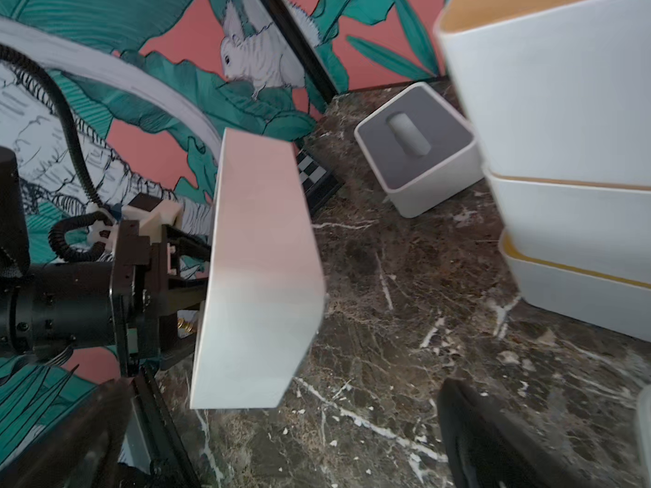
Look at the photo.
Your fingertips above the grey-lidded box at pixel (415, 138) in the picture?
No.

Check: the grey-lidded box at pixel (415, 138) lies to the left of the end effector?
no

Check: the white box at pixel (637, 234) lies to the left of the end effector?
no

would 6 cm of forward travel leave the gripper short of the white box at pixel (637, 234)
yes

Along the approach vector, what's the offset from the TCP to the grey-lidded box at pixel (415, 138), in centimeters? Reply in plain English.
Depth-wise, along the approach, the grey-lidded box at pixel (415, 138) lies in front of the fingers by 36.9 cm.

